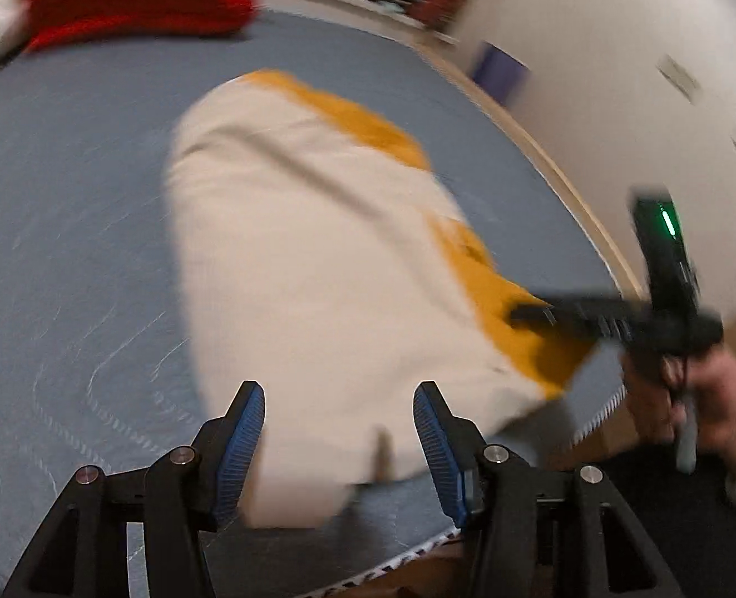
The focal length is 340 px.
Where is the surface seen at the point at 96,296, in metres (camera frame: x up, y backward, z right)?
(0.002, -0.204, -0.209)

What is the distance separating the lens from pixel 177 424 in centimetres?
19.1

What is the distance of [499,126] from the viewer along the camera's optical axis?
0.98 m

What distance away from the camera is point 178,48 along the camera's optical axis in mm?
493

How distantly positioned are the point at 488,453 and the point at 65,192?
0.39 m

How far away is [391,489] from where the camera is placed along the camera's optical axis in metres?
0.24

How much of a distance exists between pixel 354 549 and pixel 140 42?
92.7cm

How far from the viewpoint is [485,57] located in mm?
1144

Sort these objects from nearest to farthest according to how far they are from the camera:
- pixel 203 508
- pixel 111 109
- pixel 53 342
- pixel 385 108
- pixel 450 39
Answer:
pixel 203 508 < pixel 53 342 < pixel 111 109 < pixel 385 108 < pixel 450 39

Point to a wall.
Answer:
(620, 59)

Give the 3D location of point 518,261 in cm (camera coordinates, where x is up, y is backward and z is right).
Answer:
(5.8, -50.6, 24.1)

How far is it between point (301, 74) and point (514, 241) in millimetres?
524

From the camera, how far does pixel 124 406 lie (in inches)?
7.01

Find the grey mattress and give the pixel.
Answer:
(36, 231)

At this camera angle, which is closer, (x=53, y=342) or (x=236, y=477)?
(x=236, y=477)

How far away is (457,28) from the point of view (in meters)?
1.18

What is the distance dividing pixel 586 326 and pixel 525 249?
371 millimetres

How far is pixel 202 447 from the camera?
0.248 ft

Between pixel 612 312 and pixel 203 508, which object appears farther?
pixel 612 312
